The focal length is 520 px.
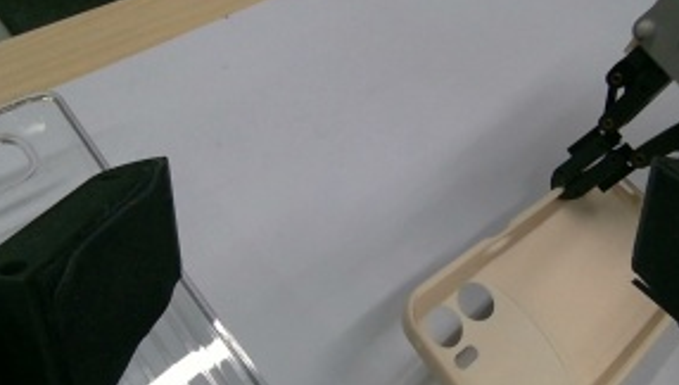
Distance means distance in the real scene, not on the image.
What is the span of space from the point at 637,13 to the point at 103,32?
46.6 centimetres

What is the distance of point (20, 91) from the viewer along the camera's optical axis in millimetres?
366

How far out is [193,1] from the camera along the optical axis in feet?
1.47

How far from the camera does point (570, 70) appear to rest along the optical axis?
0.40m

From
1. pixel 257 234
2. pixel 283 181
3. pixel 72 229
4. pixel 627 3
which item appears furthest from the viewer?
pixel 627 3

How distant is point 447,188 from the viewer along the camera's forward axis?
316 millimetres

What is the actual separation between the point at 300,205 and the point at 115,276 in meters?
0.23

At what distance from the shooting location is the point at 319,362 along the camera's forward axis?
0.25 meters

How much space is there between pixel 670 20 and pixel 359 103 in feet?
0.72

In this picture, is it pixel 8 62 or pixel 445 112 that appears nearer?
pixel 445 112

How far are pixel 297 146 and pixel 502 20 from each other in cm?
22.7

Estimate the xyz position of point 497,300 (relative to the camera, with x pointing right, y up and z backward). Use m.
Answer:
(0.084, -0.057, -0.268)

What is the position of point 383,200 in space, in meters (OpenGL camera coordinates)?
(0.027, -0.005, -0.308)

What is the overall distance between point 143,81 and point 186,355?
0.651 ft

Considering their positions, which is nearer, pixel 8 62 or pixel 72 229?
pixel 72 229

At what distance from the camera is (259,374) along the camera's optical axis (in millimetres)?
243

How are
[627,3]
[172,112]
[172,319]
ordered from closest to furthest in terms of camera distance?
[172,319]
[172,112]
[627,3]

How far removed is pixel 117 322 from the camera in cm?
7.6

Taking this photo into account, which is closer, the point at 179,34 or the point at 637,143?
the point at 637,143

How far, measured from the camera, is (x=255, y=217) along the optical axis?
0.30 m

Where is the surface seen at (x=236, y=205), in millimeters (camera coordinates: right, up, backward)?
(-59, -7, -299)

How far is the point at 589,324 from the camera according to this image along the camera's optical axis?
10.38 inches

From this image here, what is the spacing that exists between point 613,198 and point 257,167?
219mm
